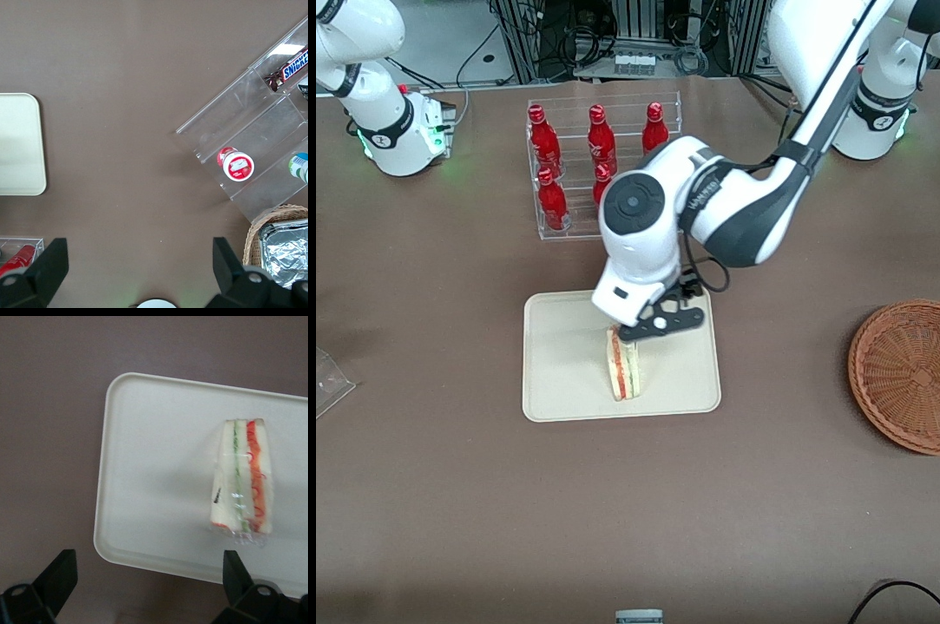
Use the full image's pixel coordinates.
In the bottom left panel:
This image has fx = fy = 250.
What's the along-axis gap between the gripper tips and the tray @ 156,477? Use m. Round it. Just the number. 0.19
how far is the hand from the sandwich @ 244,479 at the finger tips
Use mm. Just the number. 147
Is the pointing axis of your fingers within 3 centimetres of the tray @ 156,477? Yes
